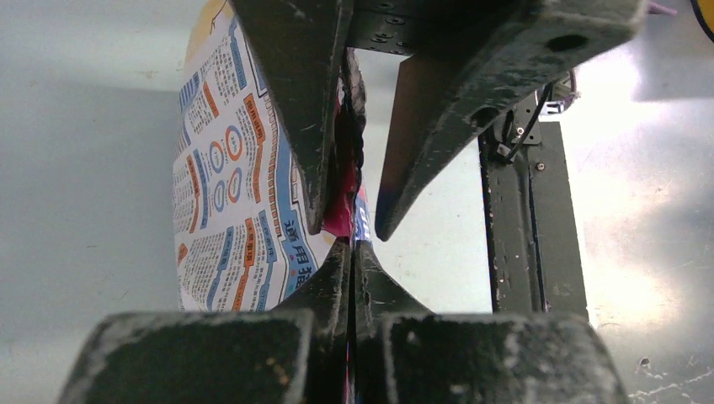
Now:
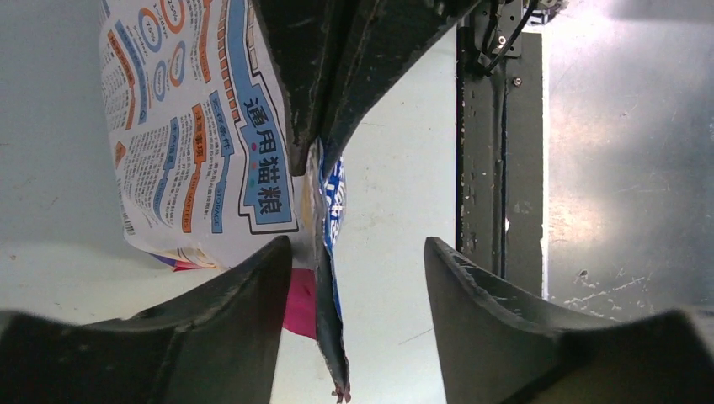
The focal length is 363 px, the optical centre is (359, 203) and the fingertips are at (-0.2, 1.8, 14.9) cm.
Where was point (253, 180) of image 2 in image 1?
[292, 285]
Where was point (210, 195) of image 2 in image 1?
[255, 296]
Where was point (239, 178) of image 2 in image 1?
[280, 282]
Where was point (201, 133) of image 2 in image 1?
[252, 241]
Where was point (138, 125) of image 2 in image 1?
[199, 230]
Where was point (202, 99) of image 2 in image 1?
[253, 215]
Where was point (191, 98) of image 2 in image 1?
[244, 212]
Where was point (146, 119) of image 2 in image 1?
[207, 226]
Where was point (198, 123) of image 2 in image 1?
[249, 233]
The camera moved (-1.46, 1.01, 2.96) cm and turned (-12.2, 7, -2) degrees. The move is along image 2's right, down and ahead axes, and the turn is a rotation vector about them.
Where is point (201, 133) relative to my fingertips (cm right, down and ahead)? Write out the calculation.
Match in image 1: (252, 241)
Lens distortion: small
Corrected for the turn = (252, 241) rotated by (12.2, -7, 2) degrees = (201, 159)
Shift in y = 159 - 133 = 26 px
Pixels from centre = 159 - 203 = -44 px
Depth = (focal length * move down - pixels from centre * move ahead) / shift = (363 * 1.01 - (-44) * 2.96) / 26 = (366.63 - (-130.24)) / 26 = 496.87 / 26 = 19.1 cm
Right of the camera = (x - centre x) * depth / focal length = (201 - 359) * 19.1 / 363 = -8.3 cm
Down from the camera = (y - centre y) * depth / focal length = (133 - 203) * 19.1 / 363 = -3.7 cm
Offset = (right, down, depth) - fingertips = (-8.3, -3.7, 19.1) - (-0.2, 1.8, 14.9) = (-8.1, -5.5, 4.2) cm
If I closed now, would that point be between the fingertips? no
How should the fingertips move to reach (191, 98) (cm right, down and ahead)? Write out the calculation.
Match in image 1: (244, 212)
Lens distortion: small
Corrected for the turn = (244, 212) rotated by (12.2, -7, 2) degrees = (191, 127)
Shift in y = 127 - 98 = 29 px
Pixels from centre = 127 - 203 = -76 px
Depth = (focal length * move down - pixels from centre * move ahead) / shift = (363 * 1.01 - (-76) * 2.96) / 29 = (366.63 - (-224.96)) / 29 = 591.59 / 29 = 20.4 cm
Right of the camera = (x - centre x) * depth / focal length = (191 - 359) * 20.4 / 363 = -9.4 cm
Down from the camera = (y - centre y) * depth / focal length = (98 - 203) * 20.4 / 363 = -5.9 cm
Offset = (right, down, depth) - fingertips = (-9.4, -5.9, 20.4) - (-0.2, 1.8, 14.9) = (-9.2, -7.7, 5.5) cm
If I closed now, would that point be between the fingertips? no
